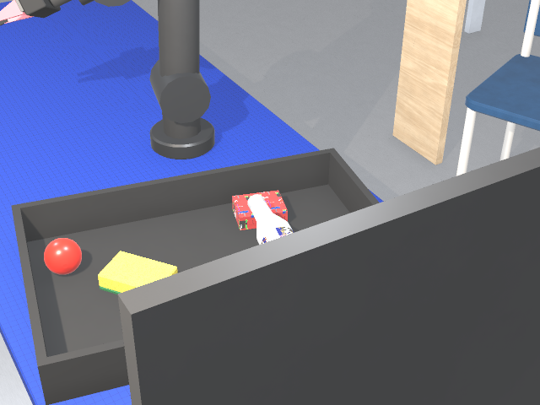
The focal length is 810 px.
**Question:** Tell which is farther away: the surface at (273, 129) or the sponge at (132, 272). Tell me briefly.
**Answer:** The surface at (273, 129) is farther.

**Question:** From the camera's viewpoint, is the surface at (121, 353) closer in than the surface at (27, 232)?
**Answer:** Yes

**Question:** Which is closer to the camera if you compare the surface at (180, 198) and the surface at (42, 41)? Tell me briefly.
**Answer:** The closer one is the surface at (180, 198).

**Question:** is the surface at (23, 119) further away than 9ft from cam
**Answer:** No

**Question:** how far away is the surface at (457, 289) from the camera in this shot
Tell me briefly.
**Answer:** Maybe 2.0ft.

